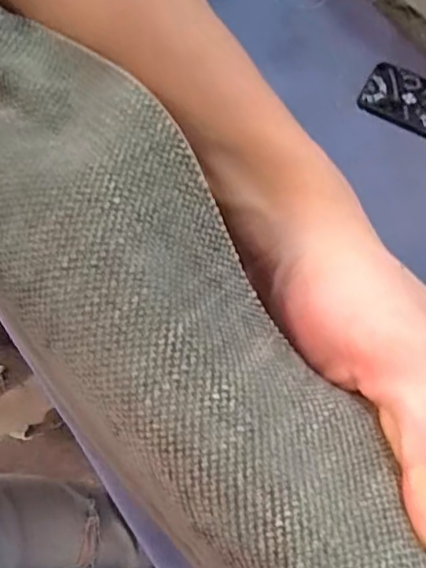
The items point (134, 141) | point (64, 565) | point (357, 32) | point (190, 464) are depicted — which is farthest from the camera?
point (357, 32)

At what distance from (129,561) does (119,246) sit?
0.657 m

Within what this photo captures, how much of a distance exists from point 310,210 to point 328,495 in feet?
0.318

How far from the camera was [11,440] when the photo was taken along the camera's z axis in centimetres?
118.1

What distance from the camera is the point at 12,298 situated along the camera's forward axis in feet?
0.532

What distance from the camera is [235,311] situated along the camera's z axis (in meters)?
0.173

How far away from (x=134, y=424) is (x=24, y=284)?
0.049 meters

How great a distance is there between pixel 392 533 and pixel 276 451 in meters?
0.038

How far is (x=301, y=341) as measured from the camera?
189mm

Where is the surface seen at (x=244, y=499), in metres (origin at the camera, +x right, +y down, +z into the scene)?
(0.008, 0.054, 0.145)

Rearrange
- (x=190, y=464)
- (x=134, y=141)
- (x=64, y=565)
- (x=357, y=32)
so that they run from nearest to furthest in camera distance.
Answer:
(x=190, y=464) → (x=134, y=141) → (x=64, y=565) → (x=357, y=32)

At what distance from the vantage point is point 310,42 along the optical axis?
796 mm

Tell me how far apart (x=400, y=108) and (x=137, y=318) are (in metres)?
0.679

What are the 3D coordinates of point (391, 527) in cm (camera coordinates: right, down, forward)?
(4.6, 6.4, 15.5)

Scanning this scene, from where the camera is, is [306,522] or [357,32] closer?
[306,522]

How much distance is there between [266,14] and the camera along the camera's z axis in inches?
31.46

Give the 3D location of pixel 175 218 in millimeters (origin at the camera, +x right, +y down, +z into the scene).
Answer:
(-11, -18, 169)

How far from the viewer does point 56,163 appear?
166 mm

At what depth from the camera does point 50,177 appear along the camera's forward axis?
163mm

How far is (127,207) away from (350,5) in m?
0.743

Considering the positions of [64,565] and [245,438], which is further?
[64,565]

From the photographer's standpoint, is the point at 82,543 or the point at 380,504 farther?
the point at 82,543

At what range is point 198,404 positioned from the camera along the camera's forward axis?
14.8cm
